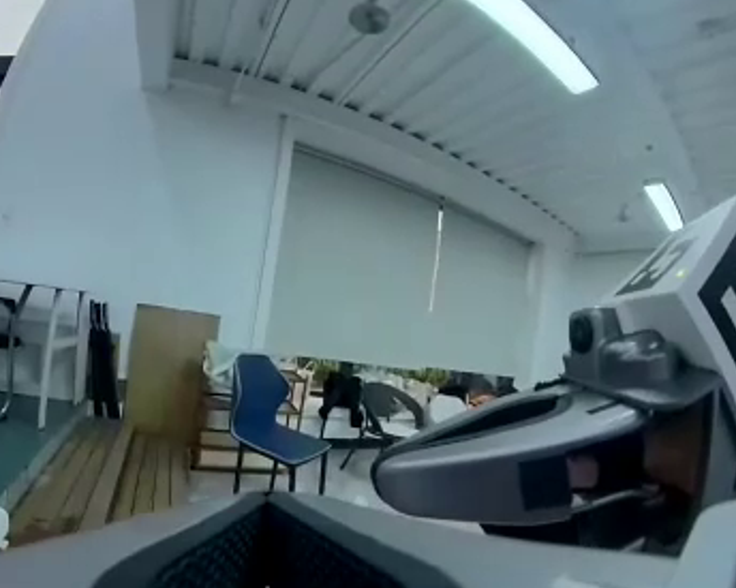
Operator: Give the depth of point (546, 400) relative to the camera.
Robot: 0.5 feet
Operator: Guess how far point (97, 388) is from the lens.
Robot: 5.0 feet
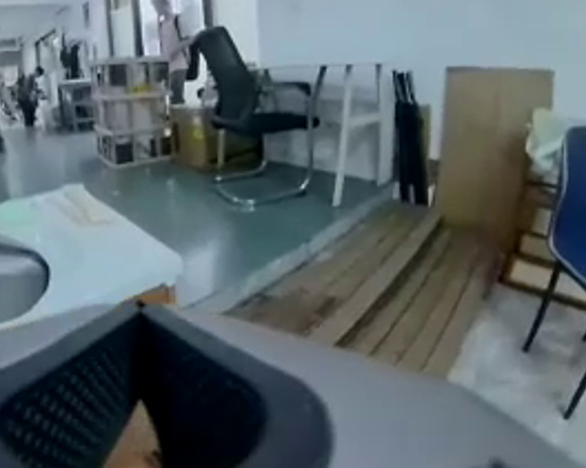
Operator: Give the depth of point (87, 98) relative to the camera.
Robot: 12.1 feet
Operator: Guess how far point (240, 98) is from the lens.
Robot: 5.5 feet
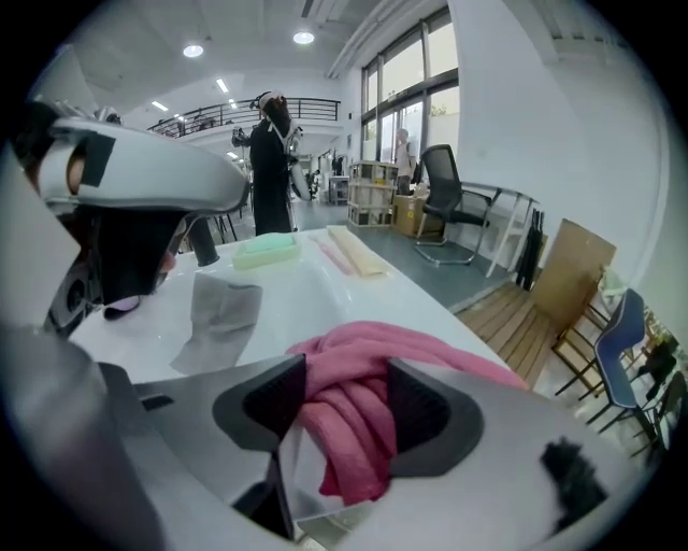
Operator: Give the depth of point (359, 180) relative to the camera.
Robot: 6.2 feet
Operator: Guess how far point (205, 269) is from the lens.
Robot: 0.8 feet
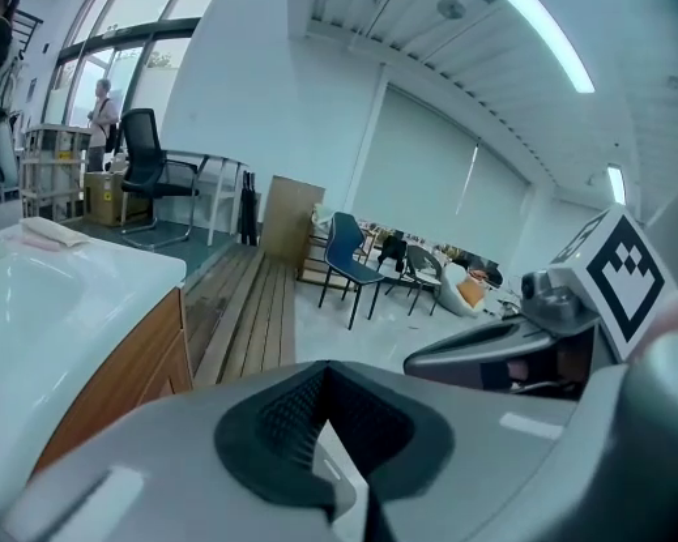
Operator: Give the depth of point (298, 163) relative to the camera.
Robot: 6.4 feet
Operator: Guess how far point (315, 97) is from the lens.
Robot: 5.5 feet
